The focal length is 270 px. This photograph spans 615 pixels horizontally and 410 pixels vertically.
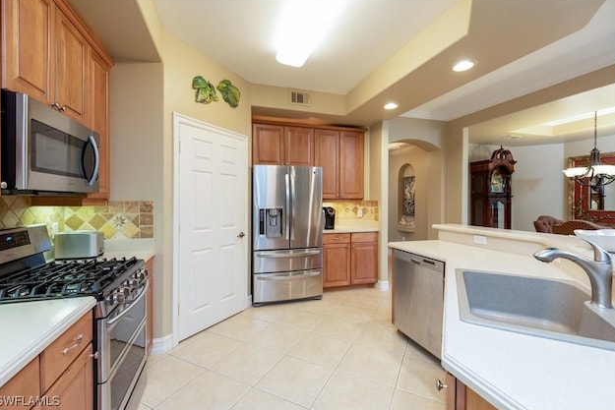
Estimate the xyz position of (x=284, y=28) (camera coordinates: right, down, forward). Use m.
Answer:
(-0.19, -1.53, 2.27)

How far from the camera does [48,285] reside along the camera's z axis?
1.27 meters

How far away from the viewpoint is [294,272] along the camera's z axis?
136 inches

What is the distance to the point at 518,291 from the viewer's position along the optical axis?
142cm

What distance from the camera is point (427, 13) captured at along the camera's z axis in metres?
2.07

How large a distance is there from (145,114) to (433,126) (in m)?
4.25

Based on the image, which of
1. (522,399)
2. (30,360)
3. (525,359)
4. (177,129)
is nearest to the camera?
(522,399)

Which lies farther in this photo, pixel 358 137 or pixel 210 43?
pixel 358 137

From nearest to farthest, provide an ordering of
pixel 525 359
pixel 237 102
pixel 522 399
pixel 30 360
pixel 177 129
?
pixel 522 399
pixel 525 359
pixel 30 360
pixel 177 129
pixel 237 102

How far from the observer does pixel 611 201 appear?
16.8 feet

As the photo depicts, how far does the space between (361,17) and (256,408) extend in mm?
2954

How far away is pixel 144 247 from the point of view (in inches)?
90.2

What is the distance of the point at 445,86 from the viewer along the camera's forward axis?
8.90ft

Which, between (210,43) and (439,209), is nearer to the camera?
(210,43)

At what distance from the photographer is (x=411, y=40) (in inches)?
95.3

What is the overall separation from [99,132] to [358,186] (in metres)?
3.24

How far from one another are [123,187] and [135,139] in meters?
0.42

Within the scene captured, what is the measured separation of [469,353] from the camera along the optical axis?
72cm

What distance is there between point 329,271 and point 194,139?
244 cm

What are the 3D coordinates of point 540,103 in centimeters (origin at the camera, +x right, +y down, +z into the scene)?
(288, -125, 327)

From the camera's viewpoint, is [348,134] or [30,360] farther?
[348,134]

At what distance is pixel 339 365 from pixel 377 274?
208 cm

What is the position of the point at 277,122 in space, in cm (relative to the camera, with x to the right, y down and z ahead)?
(-40, -114, 363)
